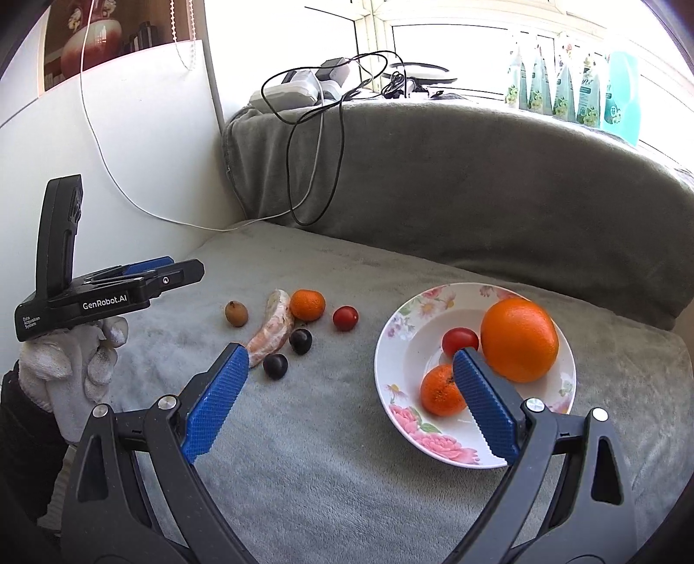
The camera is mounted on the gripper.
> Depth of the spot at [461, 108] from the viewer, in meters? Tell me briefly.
The spot at [461, 108] has a depth from the camera of 0.228 m.
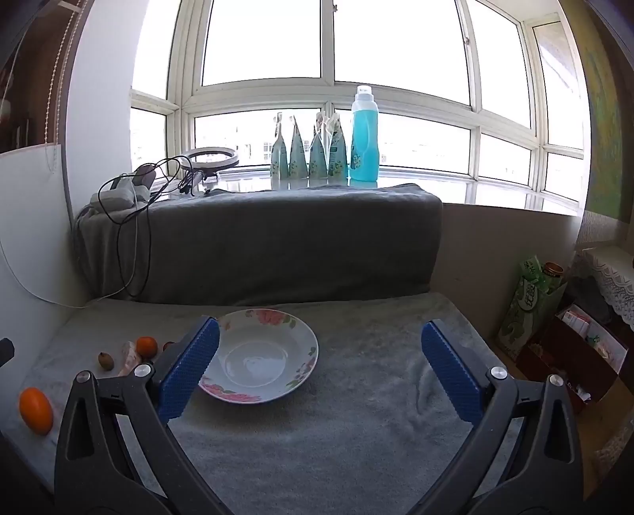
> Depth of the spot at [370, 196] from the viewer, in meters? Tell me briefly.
The spot at [370, 196] has a depth from the camera of 0.423 m.
